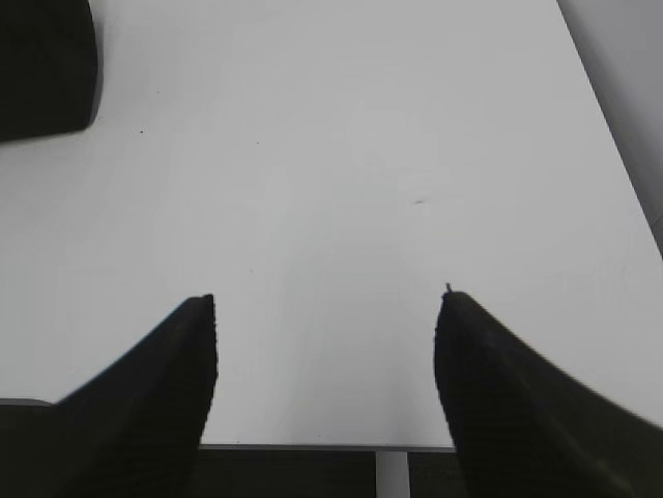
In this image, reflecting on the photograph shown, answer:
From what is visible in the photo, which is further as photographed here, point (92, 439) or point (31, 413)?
point (31, 413)

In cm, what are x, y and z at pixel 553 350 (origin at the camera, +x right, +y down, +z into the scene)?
(13.0, 7.1, 30.3)

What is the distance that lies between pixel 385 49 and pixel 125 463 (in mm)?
423

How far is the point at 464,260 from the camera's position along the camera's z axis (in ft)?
1.10

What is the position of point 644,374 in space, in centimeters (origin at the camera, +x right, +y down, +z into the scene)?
(18.0, 8.3, 29.6)

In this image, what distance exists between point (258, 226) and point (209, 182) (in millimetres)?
55

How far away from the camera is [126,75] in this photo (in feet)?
1.43

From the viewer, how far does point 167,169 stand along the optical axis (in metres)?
0.38

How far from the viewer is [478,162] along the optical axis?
0.38 m

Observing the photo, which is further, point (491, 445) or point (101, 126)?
point (101, 126)

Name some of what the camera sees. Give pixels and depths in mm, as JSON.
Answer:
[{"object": "bag", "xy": [41, 62], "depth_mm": 376}]

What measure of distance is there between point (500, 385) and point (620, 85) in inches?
16.37

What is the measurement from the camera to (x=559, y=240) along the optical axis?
0.34 meters

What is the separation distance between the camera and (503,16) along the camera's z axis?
46.0 centimetres

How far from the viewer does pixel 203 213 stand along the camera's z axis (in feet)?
1.18

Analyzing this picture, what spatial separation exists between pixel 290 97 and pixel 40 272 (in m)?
0.22

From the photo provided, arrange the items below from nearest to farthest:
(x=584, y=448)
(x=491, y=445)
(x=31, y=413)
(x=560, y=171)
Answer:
1. (x=584, y=448)
2. (x=491, y=445)
3. (x=31, y=413)
4. (x=560, y=171)

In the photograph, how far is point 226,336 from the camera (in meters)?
0.31
